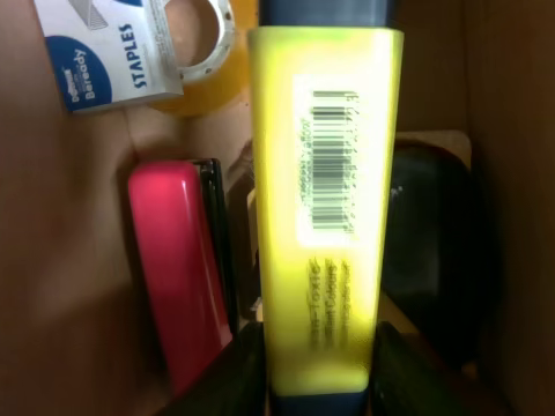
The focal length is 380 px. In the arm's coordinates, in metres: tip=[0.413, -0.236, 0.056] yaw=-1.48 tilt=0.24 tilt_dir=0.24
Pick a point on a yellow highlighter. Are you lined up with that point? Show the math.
Yellow highlighter: at (325, 45)
Where the gripper would land: (312, 341)
Gap right in the image ≈ 0.002 m
Gap up in the image ≈ 0.065 m
Image right, in the arm's axes = (cos(yaw), sin(yaw)) = (cos(-1.48), sin(-1.48)) = (0.091, -0.996)
Image up, in the arm's axes = (-sin(yaw), cos(yaw)) = (0.996, 0.091)
Move = gap right · image right + gap up · image up = 0.002 · (0.091, -0.996) + 0.065 · (0.996, 0.091) = (0.065, 0.004) m
Goal = tip + move = (0.413, -0.236) + (0.065, 0.004) = (0.478, -0.232) m
Length of the move = √(0.065² + 0.004²) = 0.065 m
Lined up (within 0.02 m)? 0.065 ≥ 0.02, so no
